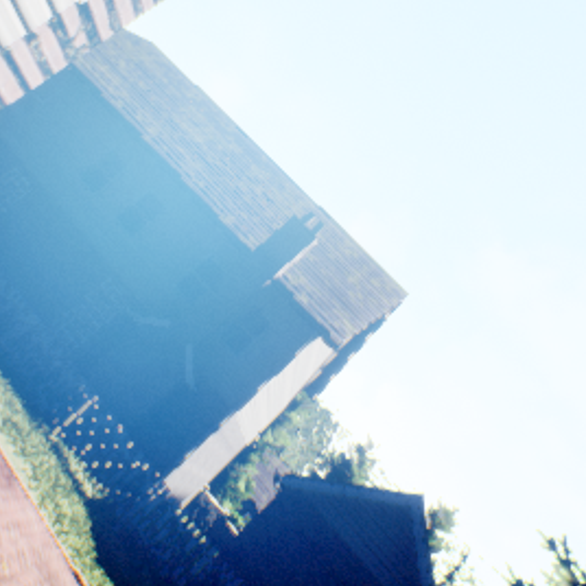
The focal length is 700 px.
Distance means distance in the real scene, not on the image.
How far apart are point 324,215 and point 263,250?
689 centimetres

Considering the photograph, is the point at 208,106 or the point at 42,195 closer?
the point at 42,195

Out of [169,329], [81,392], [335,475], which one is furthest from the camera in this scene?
[335,475]

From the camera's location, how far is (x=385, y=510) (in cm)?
2012

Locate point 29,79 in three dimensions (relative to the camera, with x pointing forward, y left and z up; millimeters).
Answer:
(4530, 1795, 1455)

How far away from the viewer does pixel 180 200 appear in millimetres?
22326

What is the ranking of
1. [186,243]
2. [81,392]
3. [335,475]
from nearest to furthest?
[81,392] < [186,243] < [335,475]

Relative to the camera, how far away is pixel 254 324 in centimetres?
2182

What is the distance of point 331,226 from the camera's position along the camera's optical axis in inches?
1072

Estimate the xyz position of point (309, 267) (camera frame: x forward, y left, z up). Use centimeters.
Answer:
(2336, -50, 99)

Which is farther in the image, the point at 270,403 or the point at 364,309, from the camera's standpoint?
the point at 270,403

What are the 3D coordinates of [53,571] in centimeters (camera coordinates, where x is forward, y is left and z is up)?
(1167, 371, -415)

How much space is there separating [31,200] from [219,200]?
603 centimetres

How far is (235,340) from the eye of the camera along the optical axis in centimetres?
2156

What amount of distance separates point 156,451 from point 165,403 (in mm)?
1275

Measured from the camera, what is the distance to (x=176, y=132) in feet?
80.3

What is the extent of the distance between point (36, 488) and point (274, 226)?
41.5 ft

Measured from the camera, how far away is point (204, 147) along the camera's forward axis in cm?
2508

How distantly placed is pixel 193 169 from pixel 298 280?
17.2 ft

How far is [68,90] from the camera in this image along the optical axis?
23296mm

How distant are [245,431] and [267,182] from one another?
30.0 feet

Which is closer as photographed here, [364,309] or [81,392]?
[81,392]

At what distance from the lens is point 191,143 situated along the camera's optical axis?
80.9 ft
